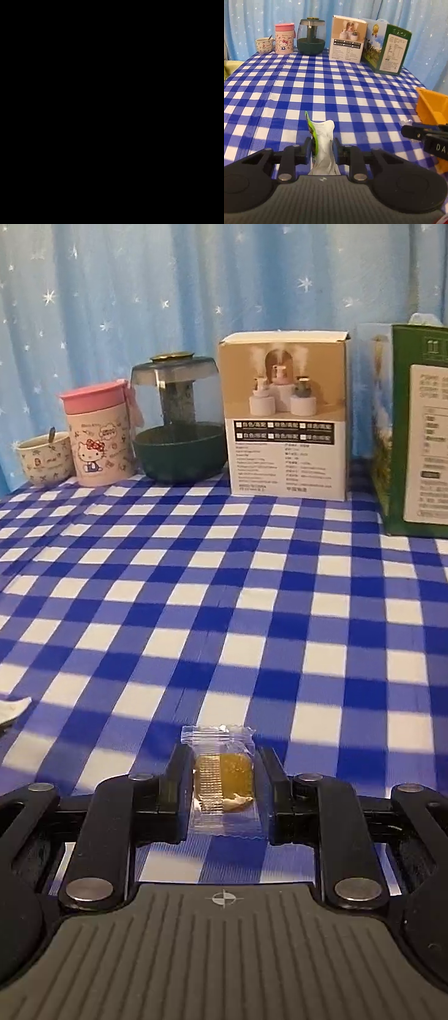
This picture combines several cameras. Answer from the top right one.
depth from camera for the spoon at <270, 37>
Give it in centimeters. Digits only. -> 43.4
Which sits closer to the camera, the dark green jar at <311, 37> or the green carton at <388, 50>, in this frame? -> green carton
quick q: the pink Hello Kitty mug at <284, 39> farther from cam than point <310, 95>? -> Yes
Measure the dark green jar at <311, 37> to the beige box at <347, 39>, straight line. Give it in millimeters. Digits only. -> 156
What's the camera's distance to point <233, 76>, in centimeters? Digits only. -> 31.6
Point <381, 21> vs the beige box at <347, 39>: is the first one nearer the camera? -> Yes
